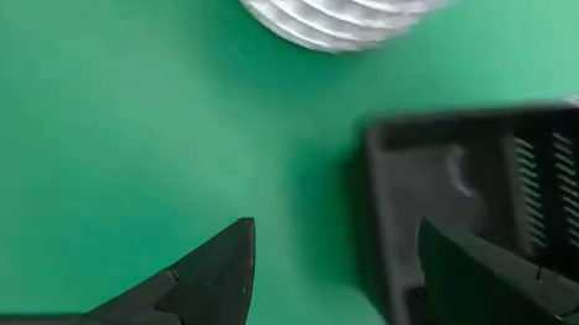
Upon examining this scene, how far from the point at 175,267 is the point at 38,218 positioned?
17.5 centimetres

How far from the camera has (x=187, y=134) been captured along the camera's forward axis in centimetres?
23.3

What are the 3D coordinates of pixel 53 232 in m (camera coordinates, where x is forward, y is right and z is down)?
(0.211, -0.125, 0.037)

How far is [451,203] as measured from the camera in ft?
0.90

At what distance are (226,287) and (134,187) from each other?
0.17 meters

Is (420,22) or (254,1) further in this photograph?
(420,22)

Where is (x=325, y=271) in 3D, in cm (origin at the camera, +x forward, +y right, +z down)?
(25.2, 2.3, 7.0)

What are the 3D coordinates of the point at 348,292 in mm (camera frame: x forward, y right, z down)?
(255, 38, 84)

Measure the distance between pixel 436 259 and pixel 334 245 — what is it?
0.17 metres

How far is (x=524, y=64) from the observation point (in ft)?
1.01

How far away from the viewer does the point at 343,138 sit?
0.26 metres

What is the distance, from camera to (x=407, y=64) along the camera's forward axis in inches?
10.94

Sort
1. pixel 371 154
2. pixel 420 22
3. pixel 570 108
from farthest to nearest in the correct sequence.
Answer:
pixel 420 22 → pixel 570 108 → pixel 371 154

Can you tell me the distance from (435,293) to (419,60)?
222mm

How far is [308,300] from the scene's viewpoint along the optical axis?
248 millimetres

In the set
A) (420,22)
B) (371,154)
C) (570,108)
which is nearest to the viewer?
(371,154)

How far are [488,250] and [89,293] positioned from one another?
207 millimetres

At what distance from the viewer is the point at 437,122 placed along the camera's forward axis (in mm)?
208

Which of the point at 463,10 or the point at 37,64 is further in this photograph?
the point at 463,10

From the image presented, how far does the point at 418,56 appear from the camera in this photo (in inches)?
11.06

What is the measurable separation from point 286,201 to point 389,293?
0.277ft

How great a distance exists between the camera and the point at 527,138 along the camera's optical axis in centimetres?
26.9

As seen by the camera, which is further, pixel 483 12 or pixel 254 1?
pixel 483 12
